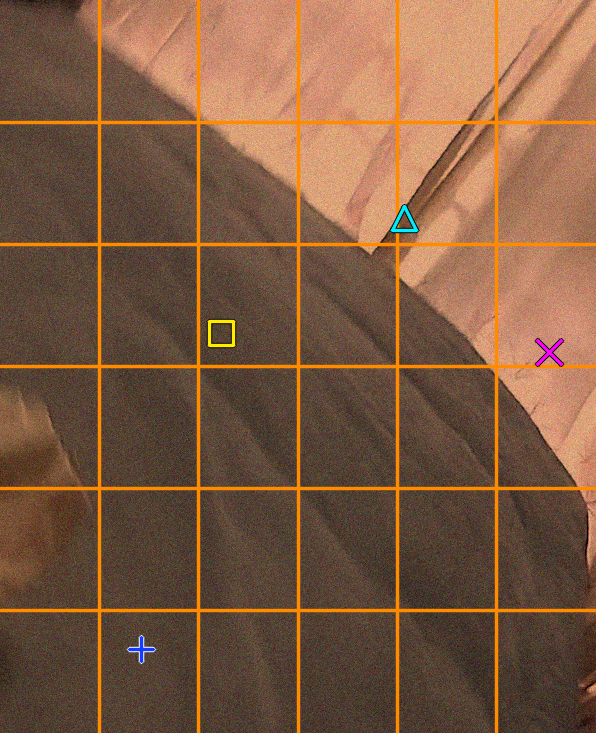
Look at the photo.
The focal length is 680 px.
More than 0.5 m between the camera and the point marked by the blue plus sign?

No.

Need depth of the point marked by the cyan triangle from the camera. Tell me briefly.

About 1.255 m from the camera.

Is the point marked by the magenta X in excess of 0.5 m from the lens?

Yes.

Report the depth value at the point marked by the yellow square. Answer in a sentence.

It's 0.544 m away.

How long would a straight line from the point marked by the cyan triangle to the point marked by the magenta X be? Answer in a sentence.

They're about 0.362 m apart.

